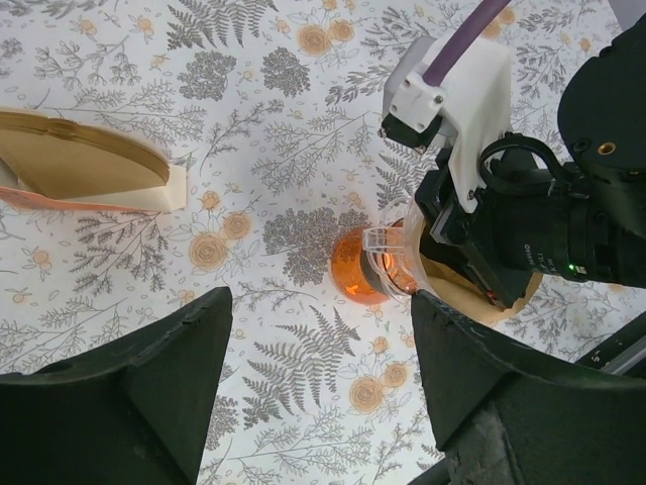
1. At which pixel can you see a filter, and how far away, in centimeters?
[474, 299], 25.6 centimetres
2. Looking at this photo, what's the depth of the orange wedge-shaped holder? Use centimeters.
approximately 34.1 centimetres
